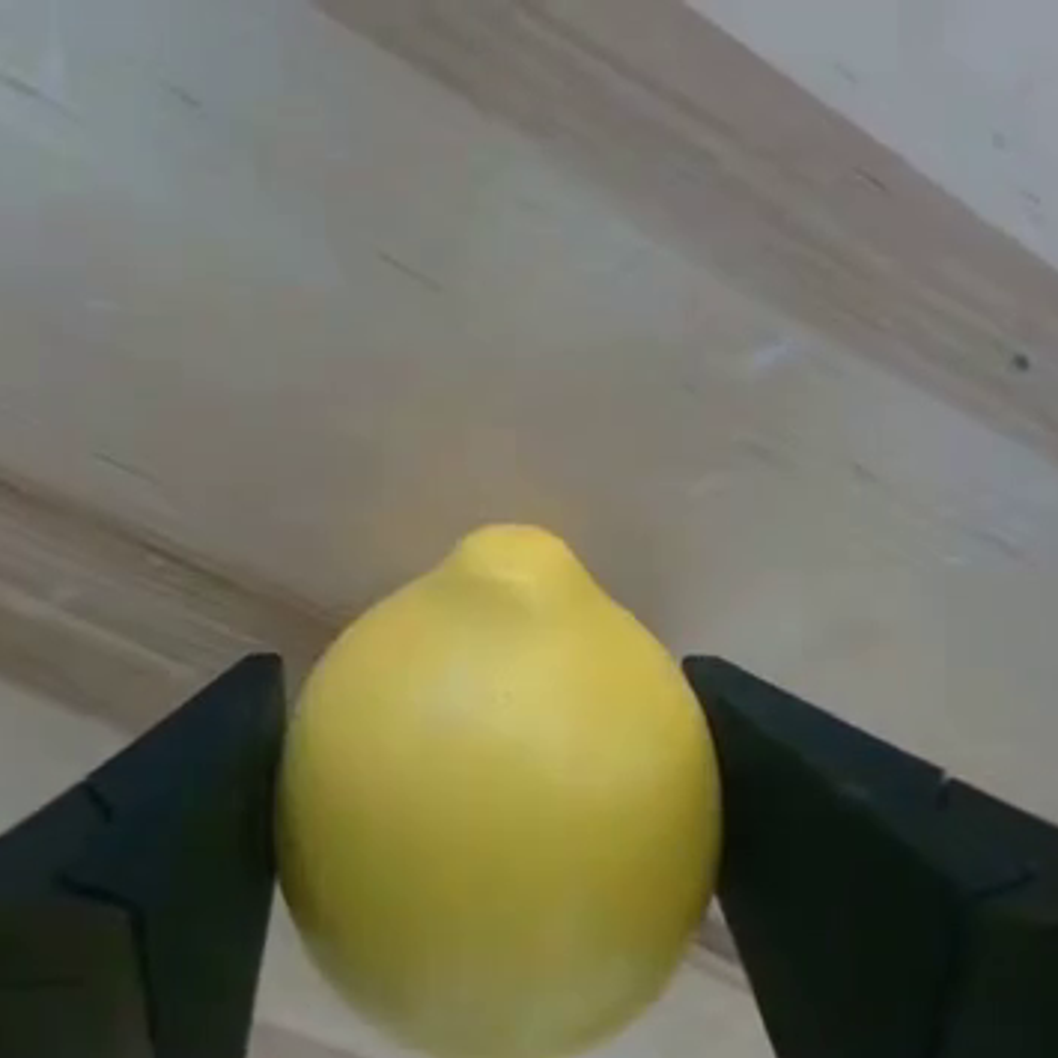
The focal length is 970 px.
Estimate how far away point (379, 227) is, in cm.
9.7
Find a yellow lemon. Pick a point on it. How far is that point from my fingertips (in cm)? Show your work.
Where the fingertips would meet: pixel (515, 702), depth ≈ 10.9 cm
Yellow lemon: pixel (496, 818), depth ≈ 8.2 cm
Ahead = object depth - fingertip depth = 8.2 - 10.9 = -2.7 cm
Right of the fingertips ≈ -0.4 cm
Down from the fingertips ≈ 0.5 cm
Distance = √(ahead² + right² + down²) = √((-2.7)² + (-0.4)² + 0.5²) = 2.8 cm
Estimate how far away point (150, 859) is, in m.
0.062
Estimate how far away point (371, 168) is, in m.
0.096
